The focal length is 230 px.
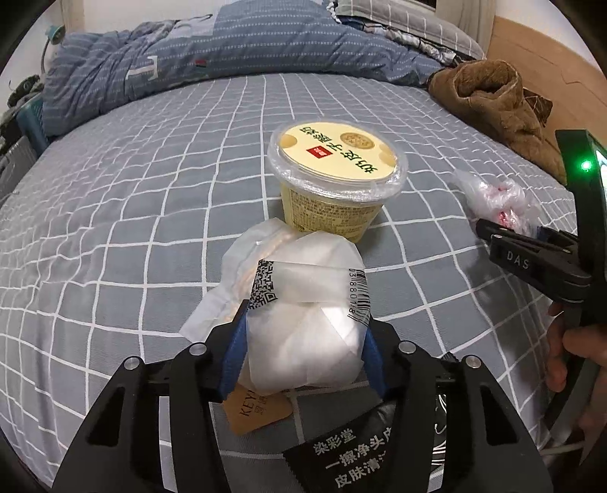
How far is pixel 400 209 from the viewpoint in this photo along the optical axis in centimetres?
19.4

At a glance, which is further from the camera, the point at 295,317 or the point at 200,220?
the point at 200,220

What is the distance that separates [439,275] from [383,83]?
0.696 metres

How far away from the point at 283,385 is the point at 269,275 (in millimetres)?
50

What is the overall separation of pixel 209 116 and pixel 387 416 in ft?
1.497

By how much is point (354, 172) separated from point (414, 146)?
0.760 ft

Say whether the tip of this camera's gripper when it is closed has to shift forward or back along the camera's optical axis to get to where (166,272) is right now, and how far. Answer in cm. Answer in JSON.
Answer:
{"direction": "forward", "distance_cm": 2.1}

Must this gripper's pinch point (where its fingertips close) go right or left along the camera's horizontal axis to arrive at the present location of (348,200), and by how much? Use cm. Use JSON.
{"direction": "right", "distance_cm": 2.4}

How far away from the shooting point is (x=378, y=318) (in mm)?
137

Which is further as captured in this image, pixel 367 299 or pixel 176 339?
pixel 176 339

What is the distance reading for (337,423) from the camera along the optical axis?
98 millimetres

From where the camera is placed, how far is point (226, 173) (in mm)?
221

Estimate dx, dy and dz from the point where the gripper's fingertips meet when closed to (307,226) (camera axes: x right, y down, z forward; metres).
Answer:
(0.004, -0.048, 0.006)

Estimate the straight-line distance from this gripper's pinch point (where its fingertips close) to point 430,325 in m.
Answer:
0.088

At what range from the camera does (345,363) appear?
8.8cm

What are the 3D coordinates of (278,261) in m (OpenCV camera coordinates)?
(-0.011, 0.006, 0.109)

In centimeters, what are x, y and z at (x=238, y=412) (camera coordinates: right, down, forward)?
(-3.3, 8.6, 9.8)

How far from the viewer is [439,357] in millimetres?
117

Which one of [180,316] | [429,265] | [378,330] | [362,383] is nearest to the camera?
[378,330]

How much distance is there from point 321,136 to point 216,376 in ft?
0.456

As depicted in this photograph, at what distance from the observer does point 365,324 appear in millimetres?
94

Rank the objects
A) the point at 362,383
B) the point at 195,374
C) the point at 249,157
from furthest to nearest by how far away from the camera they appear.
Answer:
the point at 249,157 → the point at 362,383 → the point at 195,374

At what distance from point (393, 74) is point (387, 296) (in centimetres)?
77.5

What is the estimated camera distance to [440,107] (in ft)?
1.516

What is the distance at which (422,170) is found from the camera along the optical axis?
0.238 m

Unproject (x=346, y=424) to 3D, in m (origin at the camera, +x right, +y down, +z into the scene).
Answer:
(0.024, 0.092, 0.095)

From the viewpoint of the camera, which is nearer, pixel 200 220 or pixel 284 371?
pixel 284 371
